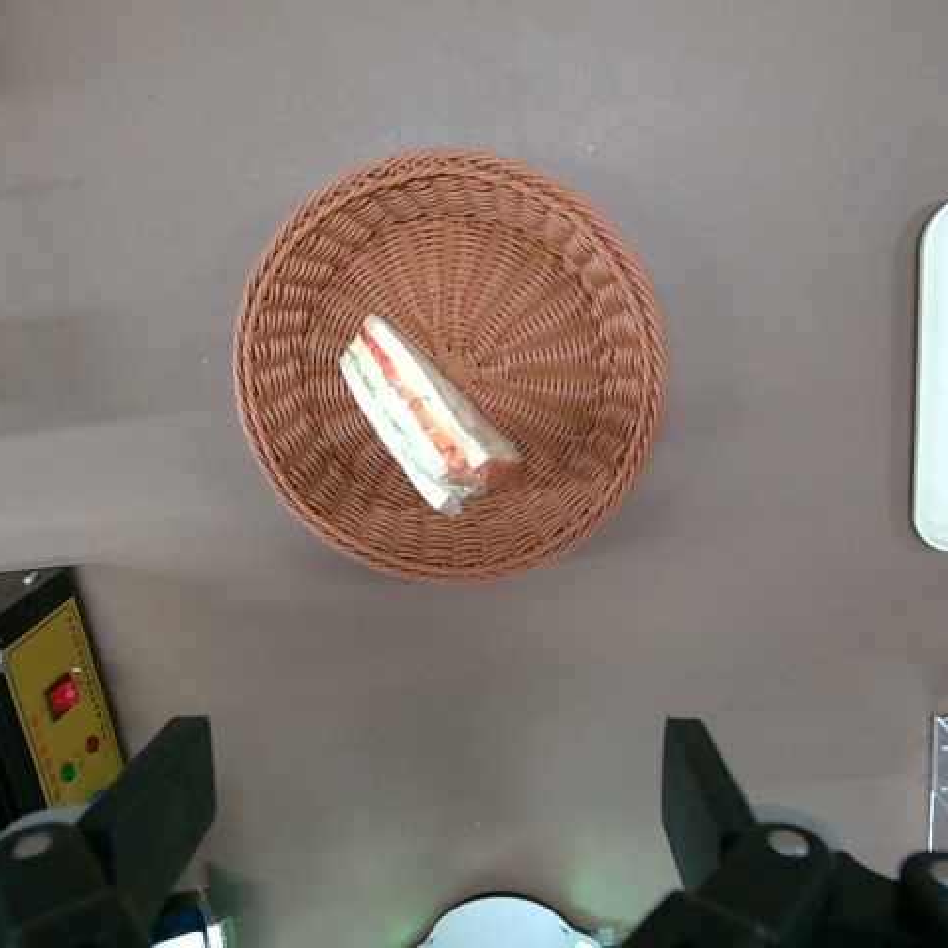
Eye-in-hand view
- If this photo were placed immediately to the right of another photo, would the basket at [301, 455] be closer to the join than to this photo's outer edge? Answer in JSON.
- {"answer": "yes"}
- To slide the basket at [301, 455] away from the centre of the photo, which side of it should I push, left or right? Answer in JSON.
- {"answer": "right"}
